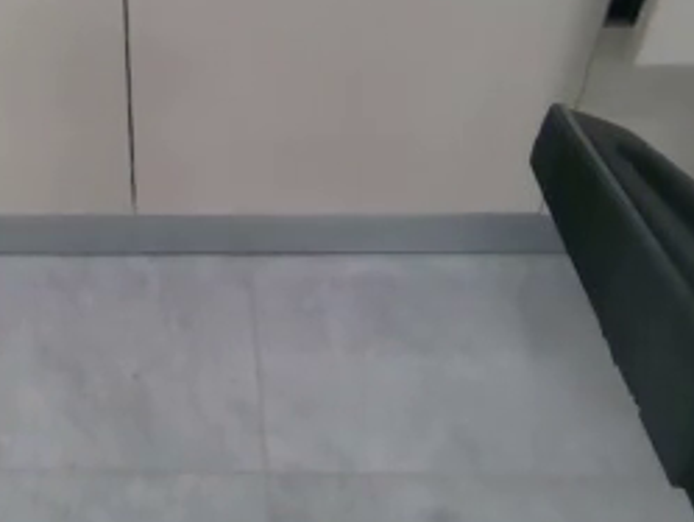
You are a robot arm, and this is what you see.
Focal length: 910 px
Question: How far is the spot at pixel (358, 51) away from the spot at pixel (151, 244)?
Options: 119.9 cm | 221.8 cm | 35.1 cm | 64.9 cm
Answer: 35.1 cm

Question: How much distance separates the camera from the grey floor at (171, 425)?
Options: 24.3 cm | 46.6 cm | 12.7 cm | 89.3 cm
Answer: 89.3 cm

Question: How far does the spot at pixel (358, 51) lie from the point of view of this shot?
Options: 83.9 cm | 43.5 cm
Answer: 83.9 cm

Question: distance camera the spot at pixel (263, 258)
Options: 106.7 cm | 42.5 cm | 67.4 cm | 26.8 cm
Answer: 106.7 cm

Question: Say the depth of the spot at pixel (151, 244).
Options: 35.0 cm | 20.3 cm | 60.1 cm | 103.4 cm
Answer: 103.4 cm

